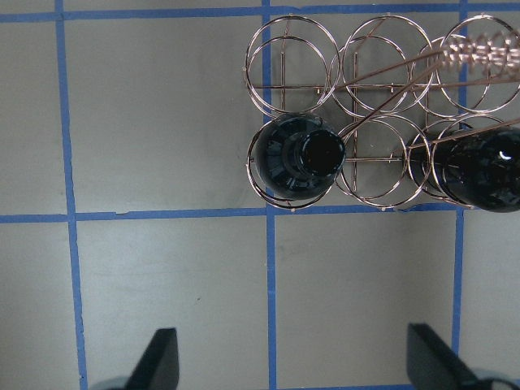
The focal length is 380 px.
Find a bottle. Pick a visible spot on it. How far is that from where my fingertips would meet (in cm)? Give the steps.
Where the fingertips would meet: pixel (290, 333), depth ≈ 16.0 cm
Bottle: pixel (298, 149), depth ≈ 20.8 cm
Ahead = object depth - fingertip depth = 20.8 - 16.0 = 4.8 cm
Right of the fingertips ≈ 0.8 cm
Down from the fingertips ≈ -8.4 cm
Total distance = sqrt(ahead^2 + right^2 + down^2) = sqrt(4.8^2 + 0.8^2 + (-8.4)^2) = 9.7 cm
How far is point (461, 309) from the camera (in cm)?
48.3
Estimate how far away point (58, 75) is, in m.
0.445
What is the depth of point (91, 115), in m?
0.450
